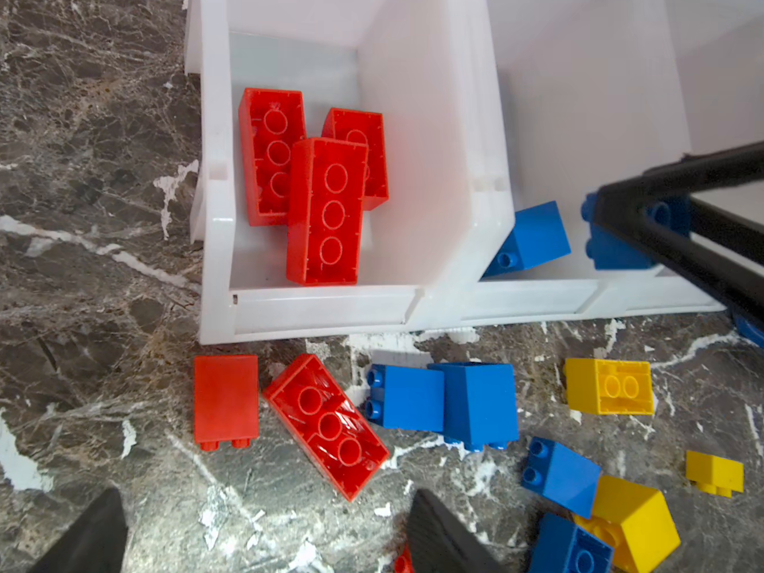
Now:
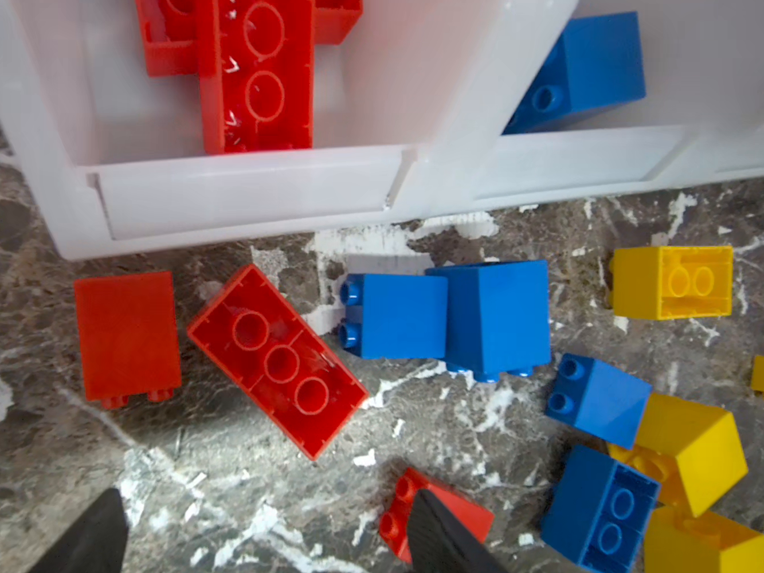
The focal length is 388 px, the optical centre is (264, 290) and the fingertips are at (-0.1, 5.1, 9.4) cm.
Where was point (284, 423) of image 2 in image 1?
[330, 471]
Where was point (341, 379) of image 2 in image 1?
[369, 442]
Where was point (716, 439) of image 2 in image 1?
[651, 512]
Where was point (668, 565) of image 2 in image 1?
out of view
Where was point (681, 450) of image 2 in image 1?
[624, 519]
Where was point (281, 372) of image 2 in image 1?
[328, 432]
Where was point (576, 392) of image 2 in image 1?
[542, 467]
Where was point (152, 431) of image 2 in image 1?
[228, 472]
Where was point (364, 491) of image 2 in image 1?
[382, 538]
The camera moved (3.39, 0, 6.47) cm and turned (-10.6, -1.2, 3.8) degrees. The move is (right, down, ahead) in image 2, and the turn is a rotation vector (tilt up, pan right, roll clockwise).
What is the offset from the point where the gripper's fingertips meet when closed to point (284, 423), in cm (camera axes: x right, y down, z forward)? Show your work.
In image 1: (330, 471)
Lens distortion: small
Without the rotation = (330, 471) rotated by (10.6, 1.2, -3.8) degrees = (343, 386)
Parallax in x = 343 - 284 = 59 px
Pixels from centre = 343 - 264 = 79 px
Depth = (focal length * move right - pixels from centre * move ahead) / parallax = (388 * 3.39 - 79 * 6.47) / 59 = (1315.32 - 511.13) / 59 = 804.19 / 59 = 13.6 cm
Right of the camera ~ 0.7 cm
Down from the camera ~ 4.4 cm
Offset = (right, down, depth) - fingertips = (0.7, 4.4, 13.6) - (-0.1, 5.1, 9.4) = (0.8, -0.7, 4.2) cm
Is that point where the fingertips would close? no
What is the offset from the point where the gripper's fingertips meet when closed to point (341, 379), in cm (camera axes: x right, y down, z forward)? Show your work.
In image 1: (369, 442)
Lens distortion: small
Without the rotation = (369, 442) rotated by (10.6, 1.2, -3.8) degrees = (379, 358)
Parallax in x = 379 - 341 = 38 px
Pixels from centre = 379 - 264 = 115 px
Depth = (focal length * move right - pixels from centre * move ahead) / parallax = (388 * 3.39 - 115 * 6.47) / 38 = (1315.32 - 744.05) / 38 = 571.27 / 38 = 15.0 cm
Right of the camera ~ 3.1 cm
Down from the camera ~ 3.3 cm
Offset = (right, down, depth) - fingertips = (3.1, 3.3, 15.0) - (-0.1, 5.1, 9.4) = (3.2, -1.8, 5.6) cm
Is that point where the fingertips would close? no
